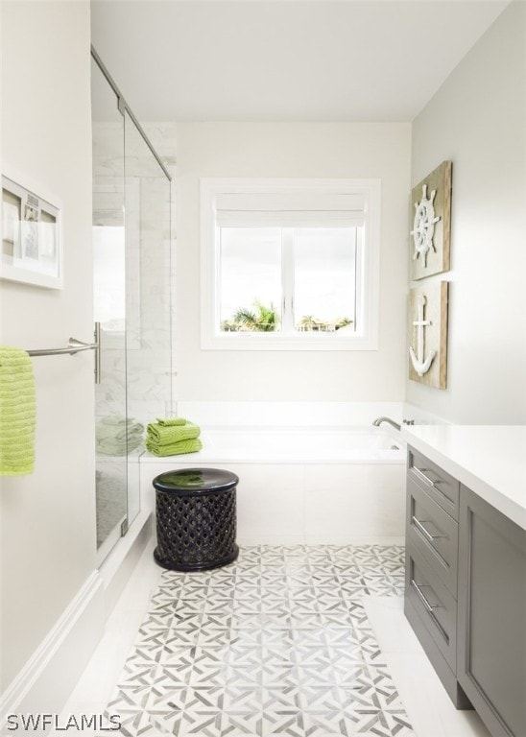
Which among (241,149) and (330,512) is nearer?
(330,512)

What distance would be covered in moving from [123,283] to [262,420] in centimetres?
170

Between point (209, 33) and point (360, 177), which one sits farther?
point (360, 177)

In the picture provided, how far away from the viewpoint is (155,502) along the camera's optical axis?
9.53ft

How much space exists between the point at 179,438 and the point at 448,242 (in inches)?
72.9

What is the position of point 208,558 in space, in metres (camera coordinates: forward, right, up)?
(2.70, -0.26, -0.91)

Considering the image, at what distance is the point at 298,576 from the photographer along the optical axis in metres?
2.65

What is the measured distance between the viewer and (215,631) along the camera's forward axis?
215 cm

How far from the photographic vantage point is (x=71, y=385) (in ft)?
5.97

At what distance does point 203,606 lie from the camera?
2.34 metres

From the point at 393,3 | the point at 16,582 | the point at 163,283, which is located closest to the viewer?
the point at 16,582

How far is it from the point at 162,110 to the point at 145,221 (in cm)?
102

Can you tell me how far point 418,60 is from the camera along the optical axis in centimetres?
298

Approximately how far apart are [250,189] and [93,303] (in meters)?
2.14

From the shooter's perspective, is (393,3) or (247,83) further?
(247,83)

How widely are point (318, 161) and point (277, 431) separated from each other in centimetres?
191

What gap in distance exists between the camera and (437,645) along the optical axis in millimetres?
1839

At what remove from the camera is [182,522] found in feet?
8.76

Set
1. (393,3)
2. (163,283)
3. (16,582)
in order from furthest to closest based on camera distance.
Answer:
(163,283)
(393,3)
(16,582)

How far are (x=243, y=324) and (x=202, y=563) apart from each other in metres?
1.87

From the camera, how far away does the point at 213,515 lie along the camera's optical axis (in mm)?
2674

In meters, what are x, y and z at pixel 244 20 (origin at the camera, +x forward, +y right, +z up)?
(2.60, -0.09, 1.62)

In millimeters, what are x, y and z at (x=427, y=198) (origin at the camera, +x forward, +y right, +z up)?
(3449, 1016, 1052)
